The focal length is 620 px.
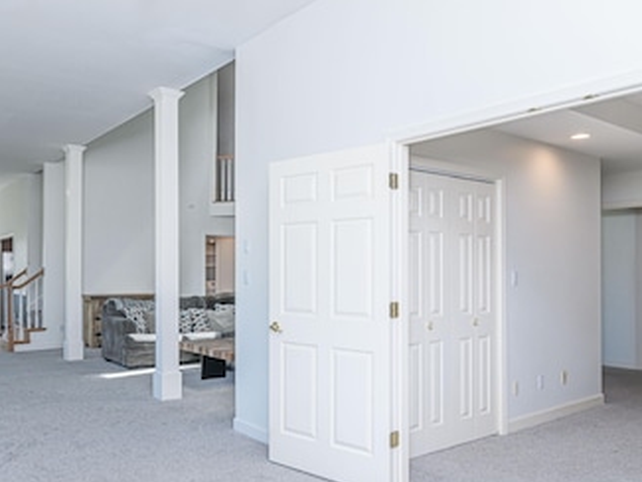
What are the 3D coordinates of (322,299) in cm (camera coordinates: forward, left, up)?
(381, 0, -36)

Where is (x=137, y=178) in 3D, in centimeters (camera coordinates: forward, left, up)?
(997, 308, 104)

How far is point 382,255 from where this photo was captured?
3.54 metres

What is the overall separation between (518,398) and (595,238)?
1.95 m

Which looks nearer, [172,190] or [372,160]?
[372,160]

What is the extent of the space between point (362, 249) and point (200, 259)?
7.50 m

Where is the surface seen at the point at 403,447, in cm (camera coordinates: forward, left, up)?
(350, -45, -116)

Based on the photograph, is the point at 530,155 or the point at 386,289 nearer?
the point at 386,289

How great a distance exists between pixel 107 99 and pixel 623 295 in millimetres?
6840

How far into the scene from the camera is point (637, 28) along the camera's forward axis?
102 inches

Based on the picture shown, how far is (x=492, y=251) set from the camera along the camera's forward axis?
5.04 meters

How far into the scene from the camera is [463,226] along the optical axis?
4772mm

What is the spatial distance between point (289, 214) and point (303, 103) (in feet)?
2.53

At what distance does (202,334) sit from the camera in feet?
25.2

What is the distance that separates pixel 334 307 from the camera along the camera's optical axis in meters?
3.74

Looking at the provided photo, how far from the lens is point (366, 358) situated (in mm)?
3580

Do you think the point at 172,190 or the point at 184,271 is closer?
the point at 172,190

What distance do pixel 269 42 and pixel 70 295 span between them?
5252mm

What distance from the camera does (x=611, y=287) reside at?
28.3ft

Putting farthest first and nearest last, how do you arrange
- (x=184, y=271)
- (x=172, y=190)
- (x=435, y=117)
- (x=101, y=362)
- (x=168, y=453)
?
(x=184, y=271), (x=101, y=362), (x=172, y=190), (x=168, y=453), (x=435, y=117)

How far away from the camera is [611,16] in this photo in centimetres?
266

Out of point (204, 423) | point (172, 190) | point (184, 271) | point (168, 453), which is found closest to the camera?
point (168, 453)

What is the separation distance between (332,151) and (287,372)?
144 centimetres
